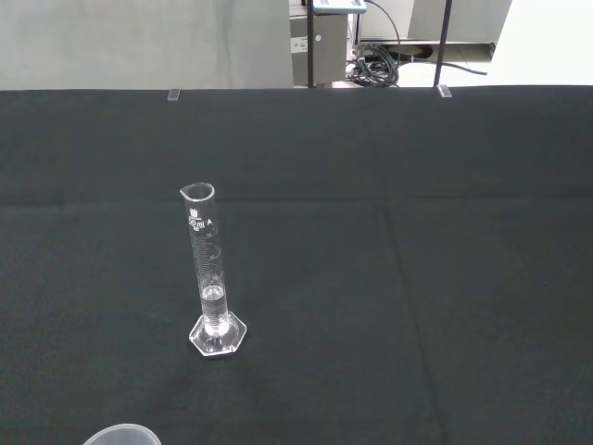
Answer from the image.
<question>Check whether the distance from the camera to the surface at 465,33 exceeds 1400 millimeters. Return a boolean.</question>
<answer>True</answer>
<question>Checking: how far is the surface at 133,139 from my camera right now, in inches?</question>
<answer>36.1 inches</answer>
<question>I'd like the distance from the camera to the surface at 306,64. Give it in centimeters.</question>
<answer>211.2 centimeters</answer>
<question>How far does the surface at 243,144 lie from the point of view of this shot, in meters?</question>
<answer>0.912 meters</answer>
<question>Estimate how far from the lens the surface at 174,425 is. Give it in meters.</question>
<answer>0.539 meters</answer>
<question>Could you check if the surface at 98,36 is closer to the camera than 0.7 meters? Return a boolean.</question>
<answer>False</answer>
